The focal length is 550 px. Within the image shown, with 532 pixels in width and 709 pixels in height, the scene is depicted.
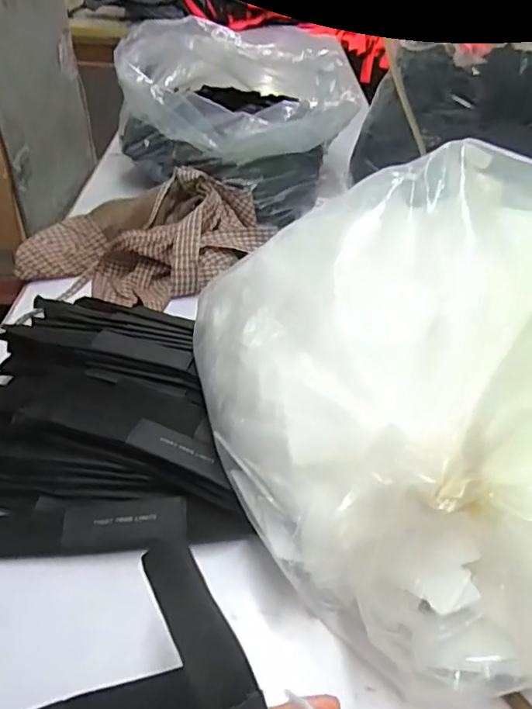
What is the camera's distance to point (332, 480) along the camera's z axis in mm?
410

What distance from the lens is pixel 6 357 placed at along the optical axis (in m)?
0.607

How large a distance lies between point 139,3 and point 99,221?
5.180 feet

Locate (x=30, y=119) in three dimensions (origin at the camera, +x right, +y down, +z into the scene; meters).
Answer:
(-0.329, -0.328, 0.775)

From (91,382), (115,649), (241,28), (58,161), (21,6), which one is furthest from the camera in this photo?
(241,28)

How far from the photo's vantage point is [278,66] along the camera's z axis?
3.347 ft

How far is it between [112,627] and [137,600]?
0.027 m

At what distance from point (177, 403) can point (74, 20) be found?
7.191ft

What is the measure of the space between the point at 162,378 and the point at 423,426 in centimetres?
28.0

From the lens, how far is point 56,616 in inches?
17.32

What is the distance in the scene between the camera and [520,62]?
2.600 ft

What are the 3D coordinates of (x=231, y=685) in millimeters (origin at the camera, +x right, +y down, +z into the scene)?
(-18, 173, 290)

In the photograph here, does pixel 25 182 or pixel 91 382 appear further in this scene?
pixel 25 182

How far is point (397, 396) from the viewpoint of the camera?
0.401 metres

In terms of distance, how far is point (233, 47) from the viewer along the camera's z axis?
987 mm

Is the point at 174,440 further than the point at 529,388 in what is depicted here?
Yes

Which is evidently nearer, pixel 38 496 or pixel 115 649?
pixel 115 649

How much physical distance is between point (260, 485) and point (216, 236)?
444 millimetres

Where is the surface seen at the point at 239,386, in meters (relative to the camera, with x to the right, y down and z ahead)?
(-0.022, 0.027, 0.465)

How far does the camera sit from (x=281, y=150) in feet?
2.924

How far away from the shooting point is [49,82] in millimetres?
836

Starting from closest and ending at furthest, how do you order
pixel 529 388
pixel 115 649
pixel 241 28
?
pixel 529 388, pixel 115 649, pixel 241 28

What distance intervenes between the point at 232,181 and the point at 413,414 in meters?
0.614
